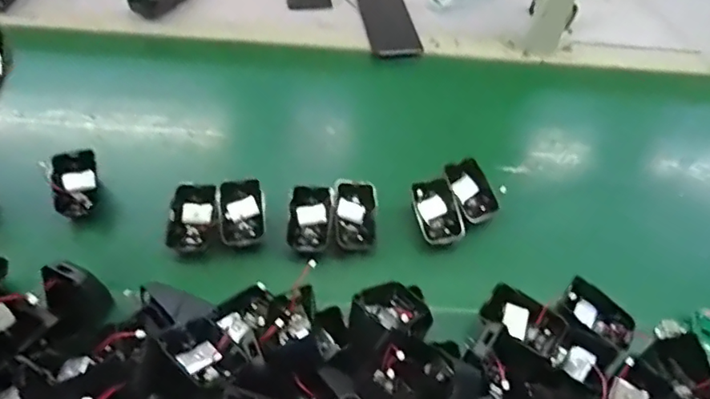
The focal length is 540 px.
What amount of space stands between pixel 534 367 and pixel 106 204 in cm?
44.9

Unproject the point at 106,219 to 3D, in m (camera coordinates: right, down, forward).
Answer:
(-0.260, 0.021, 0.575)

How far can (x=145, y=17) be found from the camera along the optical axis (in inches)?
31.29

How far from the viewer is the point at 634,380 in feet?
1.447

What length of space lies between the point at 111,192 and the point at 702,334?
606 millimetres

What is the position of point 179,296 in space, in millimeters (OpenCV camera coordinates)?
(-150, 83, 468)

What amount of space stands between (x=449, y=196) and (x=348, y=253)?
12.5 cm

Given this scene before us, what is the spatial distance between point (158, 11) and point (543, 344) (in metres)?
0.693

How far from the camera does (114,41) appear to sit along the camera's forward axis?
0.722m

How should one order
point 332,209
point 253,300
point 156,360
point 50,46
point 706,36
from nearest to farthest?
point 156,360 < point 253,300 < point 332,209 < point 50,46 < point 706,36

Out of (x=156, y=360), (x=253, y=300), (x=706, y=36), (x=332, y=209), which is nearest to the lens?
(x=156, y=360)

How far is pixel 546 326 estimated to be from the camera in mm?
467

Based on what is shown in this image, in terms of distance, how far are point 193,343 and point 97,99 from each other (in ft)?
1.460

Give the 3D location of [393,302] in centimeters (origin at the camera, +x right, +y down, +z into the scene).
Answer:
(3.4, 8.9, 46.5)

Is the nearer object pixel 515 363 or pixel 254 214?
pixel 515 363

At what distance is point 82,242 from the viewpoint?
0.572 metres

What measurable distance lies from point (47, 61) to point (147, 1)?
0.575 feet

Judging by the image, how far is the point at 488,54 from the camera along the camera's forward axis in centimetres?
77.3

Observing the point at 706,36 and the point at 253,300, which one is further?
the point at 706,36

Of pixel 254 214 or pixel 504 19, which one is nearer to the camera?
pixel 254 214

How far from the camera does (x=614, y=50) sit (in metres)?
0.819

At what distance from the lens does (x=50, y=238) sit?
0.570m

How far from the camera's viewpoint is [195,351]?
425mm
